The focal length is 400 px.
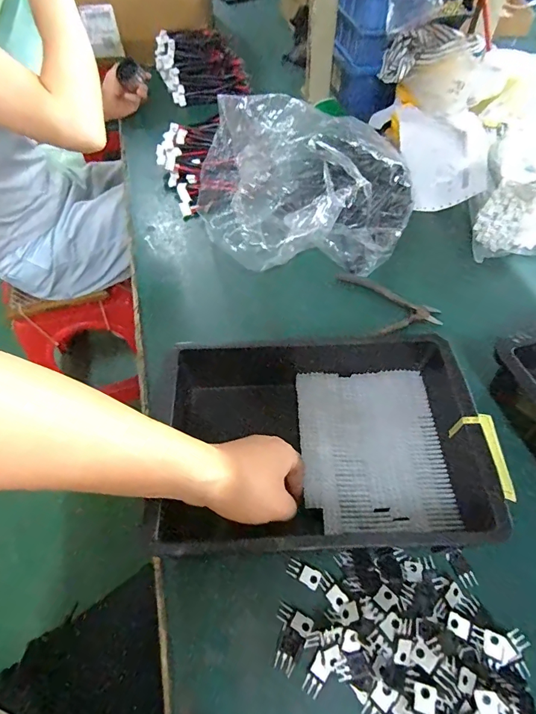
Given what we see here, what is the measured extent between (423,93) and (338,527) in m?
0.741

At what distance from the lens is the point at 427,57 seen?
27.52 inches

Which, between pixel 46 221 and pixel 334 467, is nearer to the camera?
pixel 334 467

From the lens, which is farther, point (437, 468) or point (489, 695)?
point (437, 468)

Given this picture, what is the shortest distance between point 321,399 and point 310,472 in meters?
0.079

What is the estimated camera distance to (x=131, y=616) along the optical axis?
45.6cm

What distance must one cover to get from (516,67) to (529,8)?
63.8cm

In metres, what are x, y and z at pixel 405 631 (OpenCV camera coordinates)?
(0.110, 0.220, 0.321)

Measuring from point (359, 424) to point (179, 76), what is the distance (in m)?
0.869

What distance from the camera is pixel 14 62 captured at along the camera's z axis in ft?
1.561

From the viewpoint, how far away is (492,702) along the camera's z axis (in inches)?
11.87

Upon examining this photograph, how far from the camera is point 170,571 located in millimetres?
371

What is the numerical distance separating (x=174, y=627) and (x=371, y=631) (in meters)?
0.169

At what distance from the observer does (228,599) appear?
14.11 inches

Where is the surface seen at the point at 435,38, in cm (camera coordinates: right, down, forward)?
(30.2, -57.5, 72.1)

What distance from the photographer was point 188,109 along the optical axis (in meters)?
0.889

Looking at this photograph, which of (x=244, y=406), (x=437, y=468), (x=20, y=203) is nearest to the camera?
(x=437, y=468)

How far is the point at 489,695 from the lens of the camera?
0.304 meters

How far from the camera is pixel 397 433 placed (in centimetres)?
41.2

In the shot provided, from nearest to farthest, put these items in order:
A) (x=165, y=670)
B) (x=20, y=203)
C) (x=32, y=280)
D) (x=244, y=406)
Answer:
1. (x=165, y=670)
2. (x=244, y=406)
3. (x=20, y=203)
4. (x=32, y=280)

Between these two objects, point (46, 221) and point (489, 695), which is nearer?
point (489, 695)

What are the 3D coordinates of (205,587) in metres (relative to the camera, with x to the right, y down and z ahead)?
(-0.057, 0.210, 0.365)

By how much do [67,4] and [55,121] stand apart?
141mm
